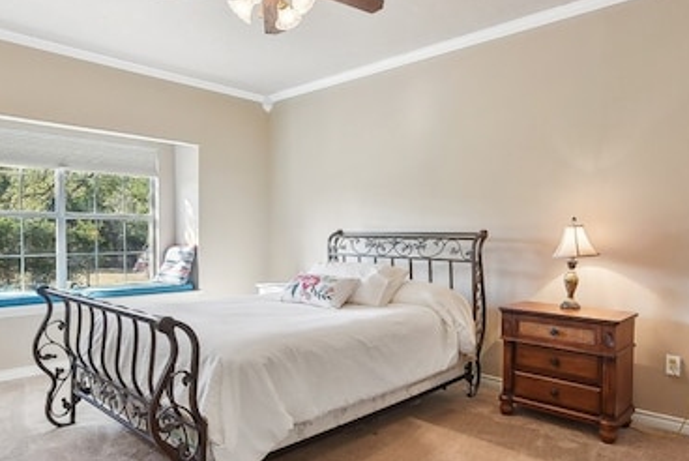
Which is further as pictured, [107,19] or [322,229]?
[322,229]

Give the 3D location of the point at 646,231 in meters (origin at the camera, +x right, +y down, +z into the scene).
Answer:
(1.86, 0.00, 3.19)

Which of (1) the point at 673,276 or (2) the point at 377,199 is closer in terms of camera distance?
(1) the point at 673,276

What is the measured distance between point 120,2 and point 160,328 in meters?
2.40

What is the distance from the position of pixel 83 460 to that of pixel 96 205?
297 centimetres

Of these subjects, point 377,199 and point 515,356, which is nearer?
point 515,356

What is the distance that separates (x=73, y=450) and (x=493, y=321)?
2872mm

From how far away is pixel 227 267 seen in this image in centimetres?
546

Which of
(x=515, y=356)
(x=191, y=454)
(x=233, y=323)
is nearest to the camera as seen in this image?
(x=191, y=454)

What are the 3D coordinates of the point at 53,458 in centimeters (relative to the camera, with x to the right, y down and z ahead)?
(-153, 119, 276)

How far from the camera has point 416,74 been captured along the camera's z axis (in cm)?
438

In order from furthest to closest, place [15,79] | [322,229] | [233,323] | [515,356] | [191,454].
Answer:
1. [322,229]
2. [15,79]
3. [515,356]
4. [233,323]
5. [191,454]

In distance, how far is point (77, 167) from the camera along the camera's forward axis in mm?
4880

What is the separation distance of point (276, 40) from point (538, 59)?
1.99 metres

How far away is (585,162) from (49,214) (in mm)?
4556

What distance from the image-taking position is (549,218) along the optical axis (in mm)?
3618

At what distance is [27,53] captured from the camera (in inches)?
159

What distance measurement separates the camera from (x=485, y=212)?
396 cm

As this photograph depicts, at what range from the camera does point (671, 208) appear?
3092mm

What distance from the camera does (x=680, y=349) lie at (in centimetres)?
309

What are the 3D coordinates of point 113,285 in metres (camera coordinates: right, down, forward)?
(-2.30, 0.54, 5.16)

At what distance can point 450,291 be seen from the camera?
3687 millimetres

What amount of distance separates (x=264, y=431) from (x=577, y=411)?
73.8 inches
